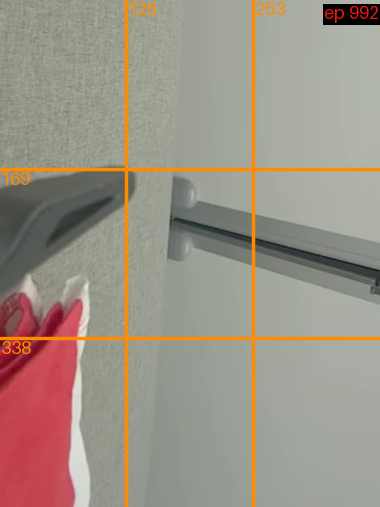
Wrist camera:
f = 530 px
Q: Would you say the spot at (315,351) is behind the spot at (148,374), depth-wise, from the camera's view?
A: yes
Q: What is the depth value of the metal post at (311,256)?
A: 68.5 centimetres
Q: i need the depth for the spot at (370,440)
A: 69.4 centimetres
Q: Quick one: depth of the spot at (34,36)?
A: 23.0 centimetres
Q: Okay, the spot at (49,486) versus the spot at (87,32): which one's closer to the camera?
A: the spot at (49,486)
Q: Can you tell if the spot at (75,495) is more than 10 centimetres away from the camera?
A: yes
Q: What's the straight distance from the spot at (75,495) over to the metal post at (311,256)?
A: 48.7 centimetres
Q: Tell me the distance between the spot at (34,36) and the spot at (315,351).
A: 56.0 centimetres
